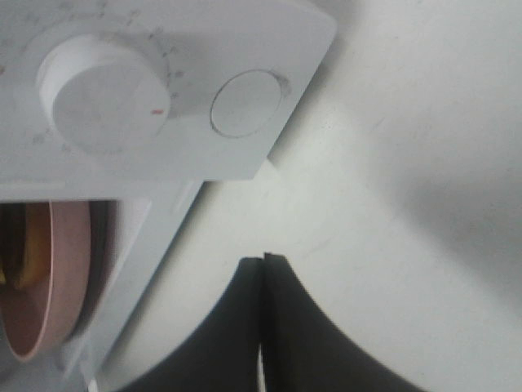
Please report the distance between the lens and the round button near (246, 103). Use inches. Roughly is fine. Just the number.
7
